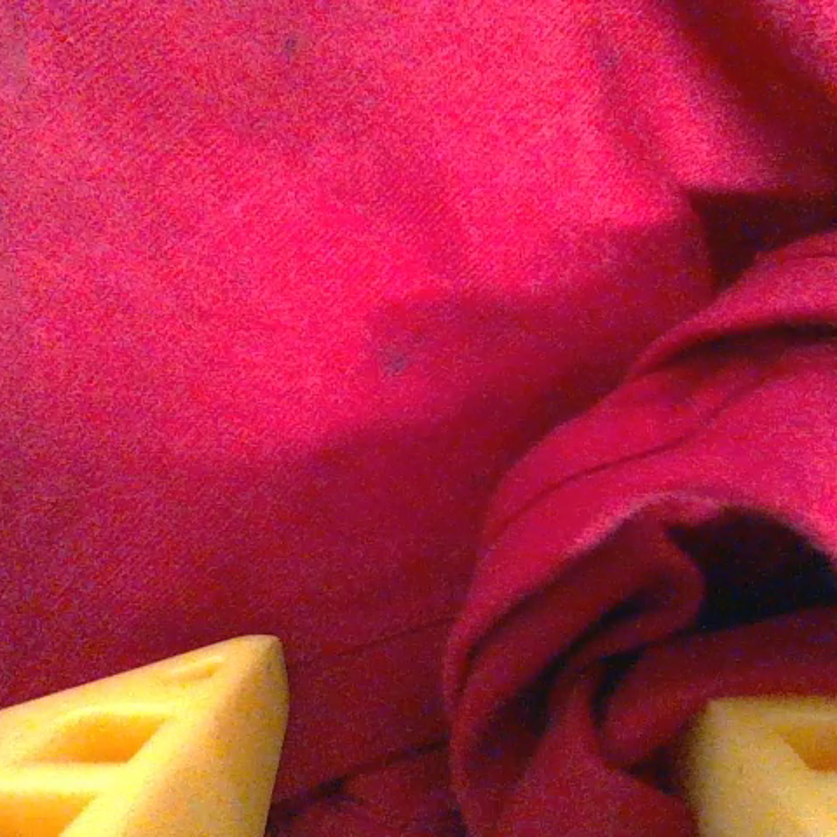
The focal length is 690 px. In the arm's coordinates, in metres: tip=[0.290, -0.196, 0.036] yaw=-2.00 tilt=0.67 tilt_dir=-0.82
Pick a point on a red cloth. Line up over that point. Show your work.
Red cloth: pixel (272, 269)
Going straight down, the gripper lands at: (470, 674)
Error right in the image: about -0.029 m
Error up in the image: about 0.051 m
Image right, in the arm's axes = (cos(yaw), sin(yaw)) = (cos(-2.00), sin(-2.00)) = (-0.416, -0.909)
Image up, in the arm's axes = (-sin(yaw), cos(yaw)) = (0.909, -0.416)
Move = error right * image right + error up * image up = -0.029 * (-0.416, -0.909) + 0.051 * (0.909, -0.416) = (0.058, 0.005) m
Goal = tip + move = (0.290, -0.196) + (0.058, 0.005) = (0.348, -0.191) m
Length of the move = sqrt(0.058^2 + 0.005^2) = 0.058 m
Lined up already (within 0.02 m)? 0.058 >= 0.02, so no
